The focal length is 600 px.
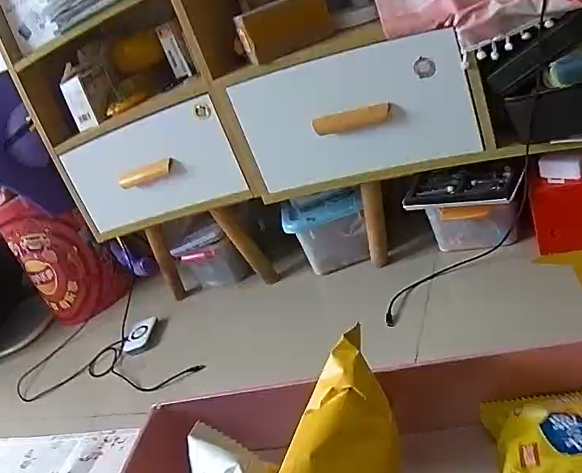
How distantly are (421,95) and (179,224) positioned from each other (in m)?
0.567

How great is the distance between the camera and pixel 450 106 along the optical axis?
837mm

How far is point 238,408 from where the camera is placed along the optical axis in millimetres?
301

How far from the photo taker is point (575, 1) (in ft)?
2.301

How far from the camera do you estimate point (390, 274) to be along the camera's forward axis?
3.381 feet

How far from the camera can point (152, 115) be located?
39.27 inches

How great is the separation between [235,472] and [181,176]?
2.814 ft

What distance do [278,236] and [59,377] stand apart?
0.564 meters

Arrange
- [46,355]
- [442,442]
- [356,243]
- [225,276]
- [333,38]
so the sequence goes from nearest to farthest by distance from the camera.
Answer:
[442,442] → [333,38] → [356,243] → [225,276] → [46,355]

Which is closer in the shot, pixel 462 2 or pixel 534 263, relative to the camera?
pixel 462 2

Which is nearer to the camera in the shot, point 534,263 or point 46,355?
point 534,263

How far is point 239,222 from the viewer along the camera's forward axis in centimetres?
111.3

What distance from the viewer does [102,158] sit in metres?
1.071

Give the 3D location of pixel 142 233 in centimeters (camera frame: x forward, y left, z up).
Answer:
(125.1, 31.6, 1.6)

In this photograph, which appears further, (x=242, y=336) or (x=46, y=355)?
(x=46, y=355)

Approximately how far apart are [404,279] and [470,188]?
19.5 cm

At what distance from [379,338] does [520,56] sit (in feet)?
1.531

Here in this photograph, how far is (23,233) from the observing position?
1284 mm

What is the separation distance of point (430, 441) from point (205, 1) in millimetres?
849

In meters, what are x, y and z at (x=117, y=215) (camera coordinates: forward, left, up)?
(1.138, 0.339, 0.051)

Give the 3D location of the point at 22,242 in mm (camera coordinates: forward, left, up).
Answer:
(1299, 627, 13)

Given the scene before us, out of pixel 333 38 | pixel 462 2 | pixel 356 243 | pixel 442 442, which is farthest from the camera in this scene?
pixel 356 243

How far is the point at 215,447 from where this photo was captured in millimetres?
250
